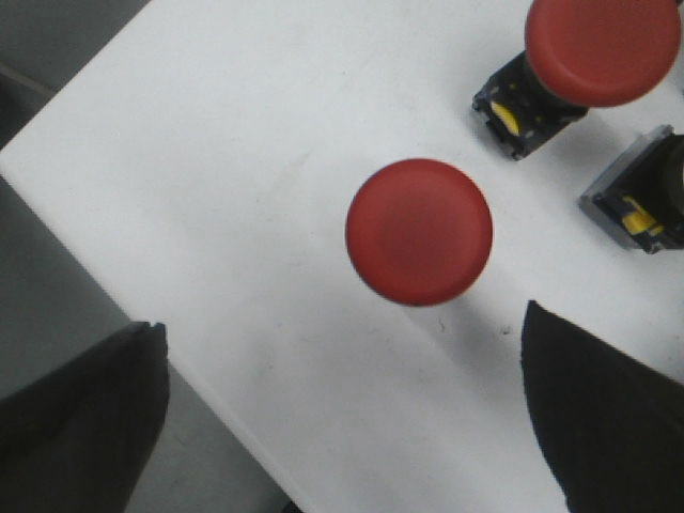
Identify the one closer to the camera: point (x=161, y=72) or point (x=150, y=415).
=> The nearer one is point (x=150, y=415).
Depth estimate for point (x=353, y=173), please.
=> It's about 0.215 metres away.
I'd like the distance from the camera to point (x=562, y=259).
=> Its depth is about 0.207 metres.
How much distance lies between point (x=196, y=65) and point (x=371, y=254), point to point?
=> I'd say 0.132 metres.
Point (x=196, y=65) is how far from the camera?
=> The camera is 0.223 metres from point (x=196, y=65).
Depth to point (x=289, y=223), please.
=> 0.216 metres from the camera.
